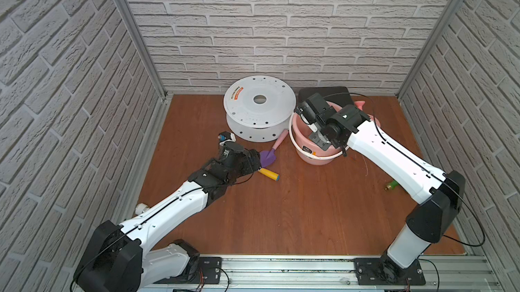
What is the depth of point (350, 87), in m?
1.220
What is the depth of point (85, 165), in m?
0.747
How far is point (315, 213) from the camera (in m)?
0.871
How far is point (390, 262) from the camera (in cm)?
65.7
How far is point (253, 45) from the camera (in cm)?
105.9
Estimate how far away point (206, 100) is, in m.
1.221
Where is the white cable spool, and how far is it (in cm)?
(257, 109), 104.6 cm
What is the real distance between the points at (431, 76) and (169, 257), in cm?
113.9
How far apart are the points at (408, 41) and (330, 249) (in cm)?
87.0
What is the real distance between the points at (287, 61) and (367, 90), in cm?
44.4
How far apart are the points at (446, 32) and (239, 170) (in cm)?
93.1
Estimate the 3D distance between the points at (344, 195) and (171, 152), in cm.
69.8
